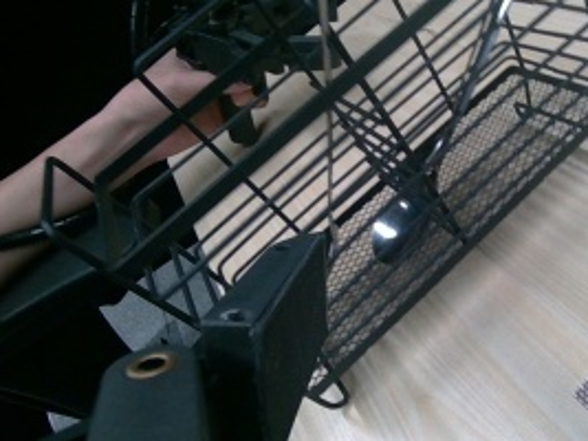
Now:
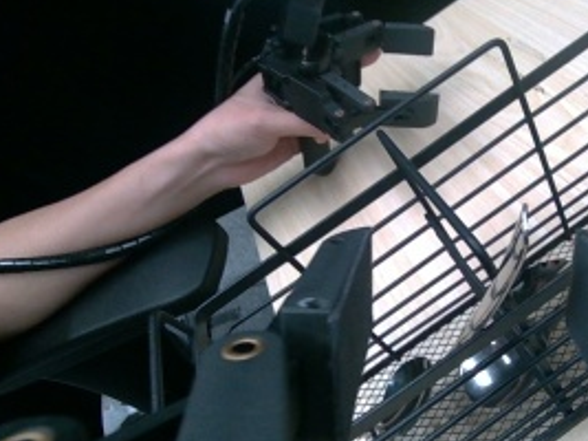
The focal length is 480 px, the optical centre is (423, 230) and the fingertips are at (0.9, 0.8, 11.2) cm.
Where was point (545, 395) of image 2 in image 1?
[443, 233]
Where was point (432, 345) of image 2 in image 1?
[344, 230]
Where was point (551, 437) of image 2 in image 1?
[451, 262]
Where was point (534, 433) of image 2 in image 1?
[434, 265]
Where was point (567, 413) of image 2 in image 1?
[464, 240]
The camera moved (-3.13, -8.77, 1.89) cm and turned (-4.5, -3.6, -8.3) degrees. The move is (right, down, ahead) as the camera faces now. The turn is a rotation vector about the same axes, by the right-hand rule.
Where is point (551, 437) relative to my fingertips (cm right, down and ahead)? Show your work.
Same point in image 1: (451, 262)
Lens distortion: small
With the camera's turn undone = (451, 262) rotated by (4.5, 3.6, 8.3) degrees = (479, 230)
Parallax in y = 230 - 437 = -207 px
Pixels from centre = 230 - 230 = 0 px
Depth = (focal length × move down - pixels from centre × move ahead) / parallax = (480 × (-8.77) - 0 × 1.89) / (-207) = (-4209.6 - 0) / (-207) = -4209.6 / (-207) = 20.3 cm
Right of the camera = (x - centre x) × depth / focal length = (551 - 423) × 20.3 / 480 = 5.4 cm
Down from the camera = (y - centre y) × depth / focal length = (437 - 230) × 20.3 / 480 = 8.8 cm
Offset = (right, down, depth) - fingertips = (5.4, 8.8, 20.3) - (0.9, 0.8, 11.2) = (4.5, 8.0, 9.1) cm
Between the fingers? no
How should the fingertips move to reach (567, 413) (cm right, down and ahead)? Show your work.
Same point in image 1: (464, 240)
Lens distortion: small
With the camera's turn undone = (464, 240) rotated by (4.5, 3.6, 8.3) degrees = (495, 210)
Parallax in y = 210 - 413 = -203 px
Pixels from centre = 210 - 230 = -20 px
Depth = (focal length × move down - pixels from centre × move ahead) / parallax = (480 × (-8.77) - (-20) × 1.89) / (-203) = (-4209.6 - (-37.8)) / (-203) = -4171.8 / (-203) = 20.6 cm
Right of the camera = (x - centre x) × depth / focal length = (567 - 423) × 20.6 / 480 = 6.2 cm
Down from the camera = (y - centre y) × depth / focal length = (413 - 230) × 20.6 / 480 = 7.9 cm
Offset = (right, down, depth) - fingertips = (6.2, 7.9, 20.6) - (0.9, 0.8, 11.2) = (5.3, 7.1, 9.4) cm
Between the fingers? no
